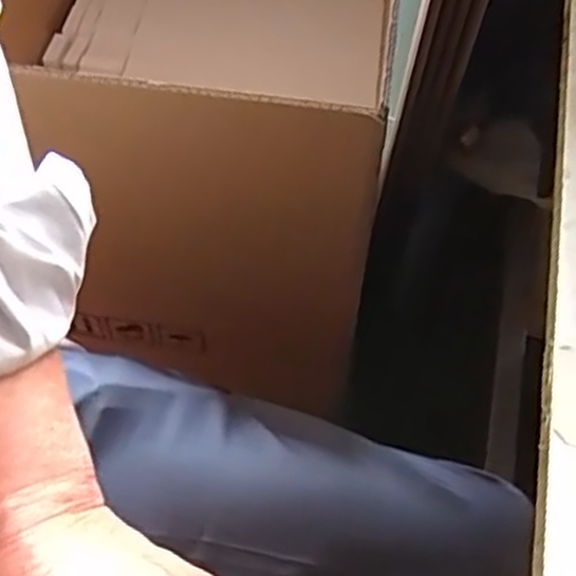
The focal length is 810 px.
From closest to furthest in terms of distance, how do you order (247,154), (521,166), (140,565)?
(140,565), (247,154), (521,166)

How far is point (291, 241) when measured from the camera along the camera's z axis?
1.990 ft

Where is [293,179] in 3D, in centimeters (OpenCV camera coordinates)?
(0.4, -7.7, 56.1)

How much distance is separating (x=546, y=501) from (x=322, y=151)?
0.300 metres

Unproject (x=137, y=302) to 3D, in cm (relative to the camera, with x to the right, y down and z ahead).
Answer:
(-12.6, 1.1, 69.2)

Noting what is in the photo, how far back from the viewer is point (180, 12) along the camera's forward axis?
1255 millimetres

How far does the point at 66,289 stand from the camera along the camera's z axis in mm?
329

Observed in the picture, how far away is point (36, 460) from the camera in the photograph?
29.1cm

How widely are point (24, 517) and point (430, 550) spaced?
235 millimetres

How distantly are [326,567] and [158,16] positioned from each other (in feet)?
3.475

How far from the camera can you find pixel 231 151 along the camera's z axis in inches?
21.79

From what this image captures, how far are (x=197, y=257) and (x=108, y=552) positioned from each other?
0.361m

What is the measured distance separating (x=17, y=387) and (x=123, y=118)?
291 mm

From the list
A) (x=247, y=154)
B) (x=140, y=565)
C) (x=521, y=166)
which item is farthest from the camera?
(x=521, y=166)

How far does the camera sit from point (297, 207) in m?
0.580

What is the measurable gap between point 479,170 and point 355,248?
490mm

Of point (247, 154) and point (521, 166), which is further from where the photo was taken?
point (521, 166)

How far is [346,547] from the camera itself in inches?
16.85

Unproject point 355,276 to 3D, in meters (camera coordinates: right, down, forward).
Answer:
(0.052, -0.010, 0.620)

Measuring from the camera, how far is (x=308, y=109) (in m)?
0.509

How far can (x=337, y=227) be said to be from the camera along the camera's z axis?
585mm

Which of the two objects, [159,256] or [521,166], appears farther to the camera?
[521,166]

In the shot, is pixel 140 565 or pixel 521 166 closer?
pixel 140 565
